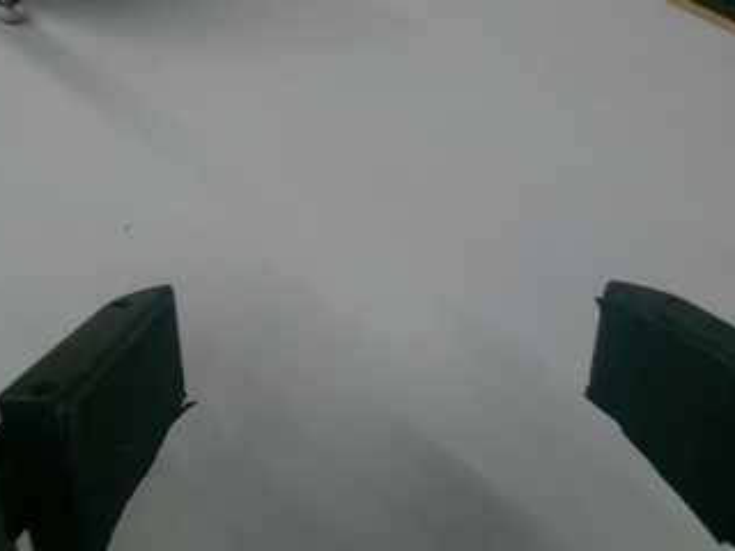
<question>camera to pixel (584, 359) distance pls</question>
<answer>Roughly 15.0cm.</answer>
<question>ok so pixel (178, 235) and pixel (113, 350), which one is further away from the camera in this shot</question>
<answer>Pixel (178, 235).</answer>
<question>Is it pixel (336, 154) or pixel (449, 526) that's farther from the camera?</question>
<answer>Pixel (336, 154).</answer>
